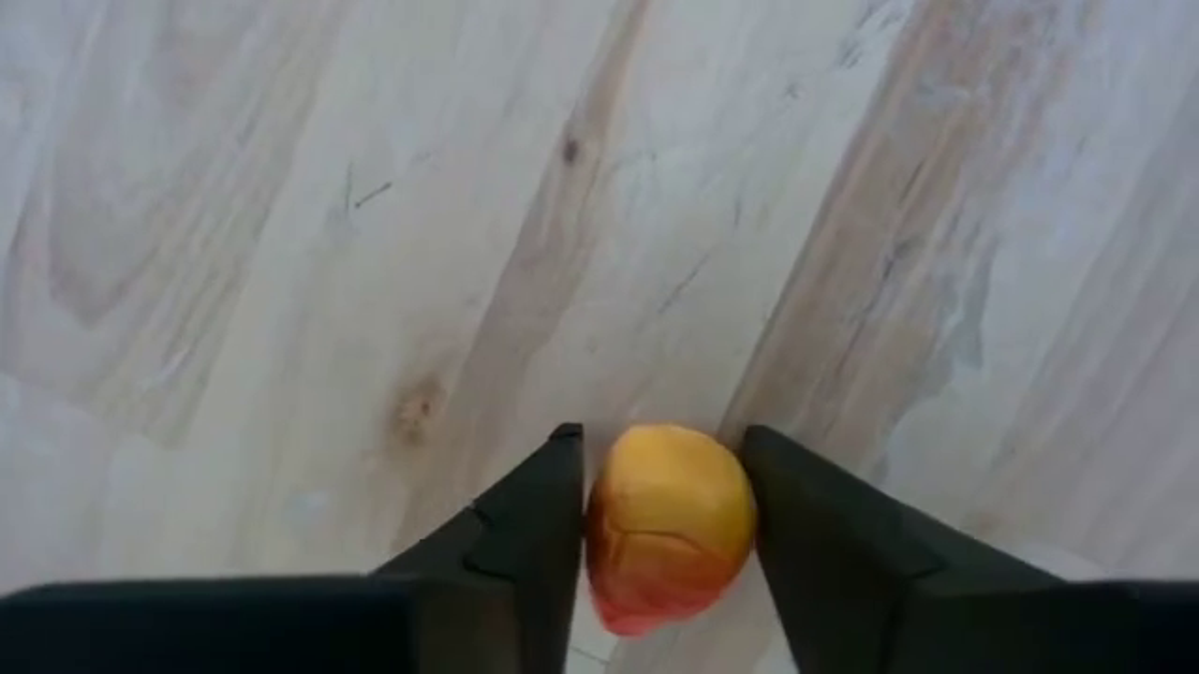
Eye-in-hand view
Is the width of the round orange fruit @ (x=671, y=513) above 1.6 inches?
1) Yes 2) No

2

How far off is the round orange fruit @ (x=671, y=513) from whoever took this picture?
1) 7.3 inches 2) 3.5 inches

2

